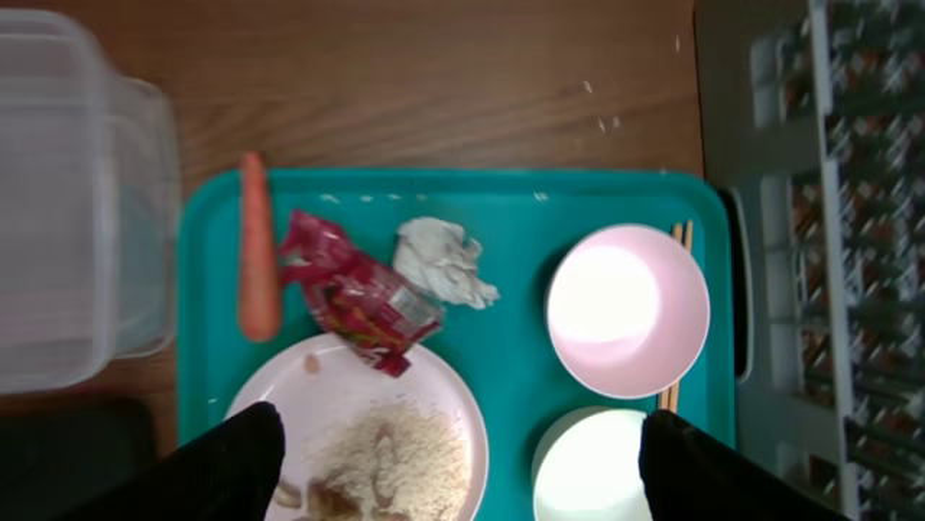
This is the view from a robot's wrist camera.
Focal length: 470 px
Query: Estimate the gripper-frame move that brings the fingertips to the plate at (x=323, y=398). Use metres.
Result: left 0.101 meters, down 0.166 meters and forward 0.190 meters
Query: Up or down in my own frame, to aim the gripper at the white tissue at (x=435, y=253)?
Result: down
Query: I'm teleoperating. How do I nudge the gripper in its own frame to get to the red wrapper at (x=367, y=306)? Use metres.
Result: left 0.066 meters, down 0.099 meters and forward 0.209 meters
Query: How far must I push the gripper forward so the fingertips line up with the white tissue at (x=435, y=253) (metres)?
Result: 0.216 meters
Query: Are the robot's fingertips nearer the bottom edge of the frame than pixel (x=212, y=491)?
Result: no
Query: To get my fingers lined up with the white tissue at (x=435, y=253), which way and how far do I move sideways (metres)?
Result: left 0.018 meters
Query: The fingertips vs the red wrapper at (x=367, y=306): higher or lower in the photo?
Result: lower
